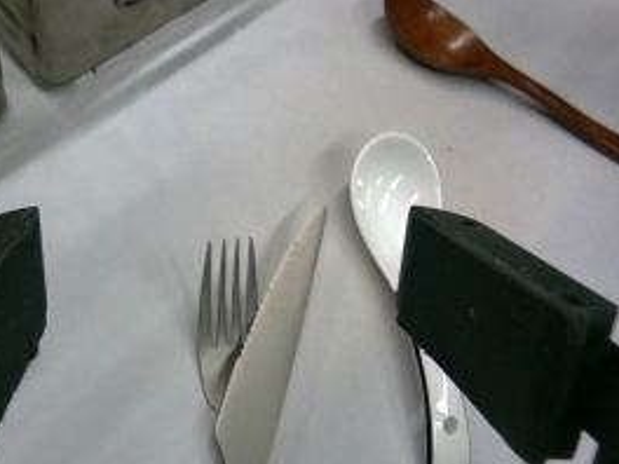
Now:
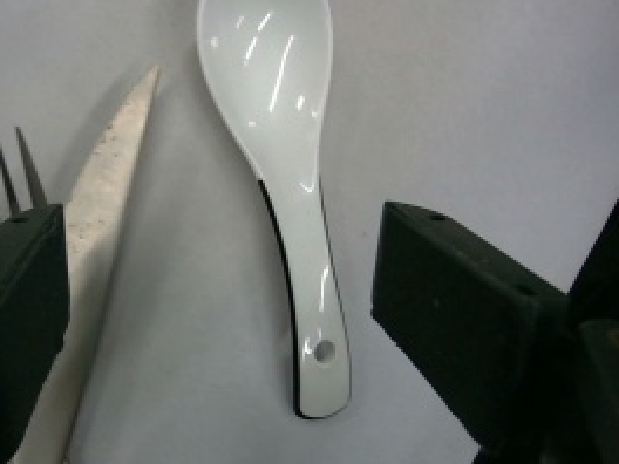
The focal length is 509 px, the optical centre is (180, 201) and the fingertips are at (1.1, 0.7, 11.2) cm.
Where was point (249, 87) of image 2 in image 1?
[385, 226]
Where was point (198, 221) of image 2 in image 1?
[348, 318]
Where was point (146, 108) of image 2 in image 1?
[318, 232]
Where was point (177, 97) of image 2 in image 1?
[330, 227]
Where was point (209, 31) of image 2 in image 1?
[359, 185]
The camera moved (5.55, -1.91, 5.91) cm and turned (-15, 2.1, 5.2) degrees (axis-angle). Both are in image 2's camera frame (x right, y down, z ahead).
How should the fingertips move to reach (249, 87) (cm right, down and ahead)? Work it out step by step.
In image 1: (385, 226)
Lens distortion: small
Corrected for the turn = (385, 226) rotated by (15, -2.1, -5.2) degrees = (364, 73)
Disparity in x = 364 − 249 = 115 px
Pixels from centre = 364 − 180 = 184 px
Depth = (focal length × move right − pixels from centre × move ahead) ÷ disparity = (509 × 5.55 − 184 × 5.91) ÷ 115 = (2824.95 − 1087.44) ÷ 115 = 1737.51 ÷ 115 = 15.1 cm
Right of the camera = (x − centre x) × depth ÷ focal length = (249 − 180) × 15.1 ÷ 509 = 2.0 cm
Down from the camera = (y − centre y) × depth ÷ focal length = (87 − 201) × 15.1 ÷ 509 = -3.4 cm
From the fingertips = (right, down, depth) − fingertips = (2.0, -3.4, 15.1) − (1.1, 0.7, 11.2) = (0.9, -4.1, 3.9) cm
If I closed now, would that point be between the fingertips? no
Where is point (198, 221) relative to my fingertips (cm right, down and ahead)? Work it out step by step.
In image 1: (348, 318)
Lens distortion: small
Corrected for the turn = (348, 318) rotated by (15, -2.1, -5.2) degrees = (328, 168)
Disparity in x = 328 − 198 = 130 px
Pixels from centre = 328 − 180 = 148 px
Depth = (focal length × move right − pixels from centre × move ahead) ÷ disparity = (509 × 5.55 − 148 × 5.91) ÷ 130 = (2824.95 − 874.68) ÷ 130 = 1950.27 ÷ 130 = 15.0 cm
Right of the camera = (x − centre x) × depth ÷ focal length = (198 − 180) × 15.0 ÷ 509 = 0.5 cm
Down from the camera = (y − centre y) × depth ÷ focal length = (221 − 201) × 15.0 ÷ 509 = 0.6 cm
From the fingertips = (right, down, depth) − fingertips = (0.5, 0.6, 15.0) − (1.1, 0.7, 11.2) = (-0.6, -0.1, 3.8) cm
If I closed now, would that point be between the fingertips? no
